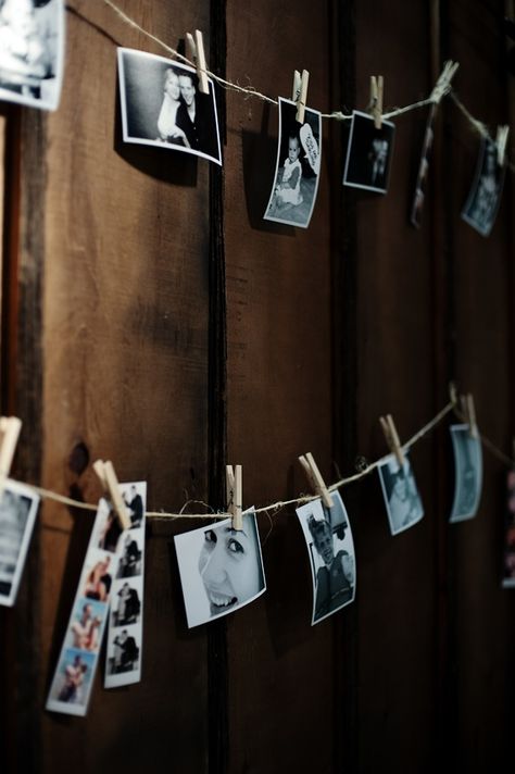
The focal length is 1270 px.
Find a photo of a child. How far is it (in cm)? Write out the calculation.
Pixel: (296, 167)
Edge pixels: (290, 224), (296, 104)
Size in pixels = √((296 − 290)² + (224 − 104)²) = 120 px
Actual size ≈ 14.1 cm
Depth = focal length × actual size / size in pixels = 1270 × 14.1 / 120 = 149.2 cm
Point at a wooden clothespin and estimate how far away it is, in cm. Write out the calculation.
Pixel: (112, 490)
Edge pixels: (100, 460), (128, 528)
Size in pixels = √((128 − 100)² + (528 − 460)²) = 74 px
Actual size ≈ 7.4 cm
Depth = focal length × actual size / size in pixels = 1270 × 7.4 / 74 = 127.0 cm
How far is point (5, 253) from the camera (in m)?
1.24
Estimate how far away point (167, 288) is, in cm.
137.5
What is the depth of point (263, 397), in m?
1.50
